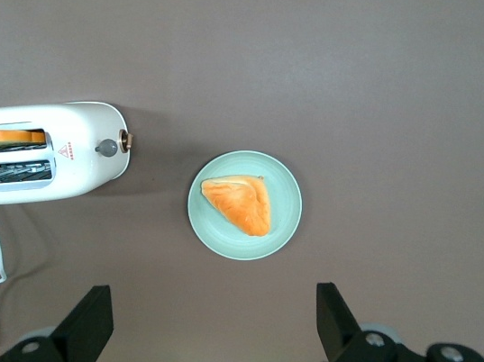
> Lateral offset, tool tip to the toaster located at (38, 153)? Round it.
left: 10 inches
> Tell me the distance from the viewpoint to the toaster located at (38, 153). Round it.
about 18 inches
